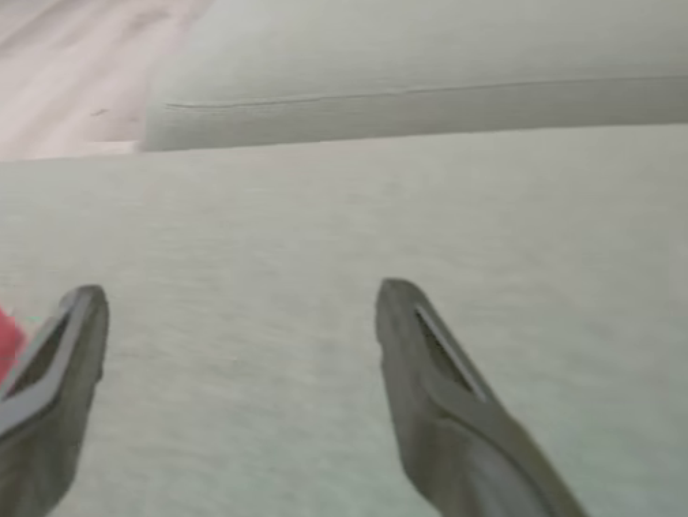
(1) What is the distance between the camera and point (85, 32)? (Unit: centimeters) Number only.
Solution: 185.9
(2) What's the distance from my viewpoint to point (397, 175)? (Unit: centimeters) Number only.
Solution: 30.5
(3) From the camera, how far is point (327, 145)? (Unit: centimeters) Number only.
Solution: 34.1
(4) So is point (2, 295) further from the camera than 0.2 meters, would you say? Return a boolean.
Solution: true
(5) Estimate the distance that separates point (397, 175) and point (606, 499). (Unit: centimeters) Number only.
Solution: 17.0
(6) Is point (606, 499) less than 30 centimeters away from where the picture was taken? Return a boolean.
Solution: true
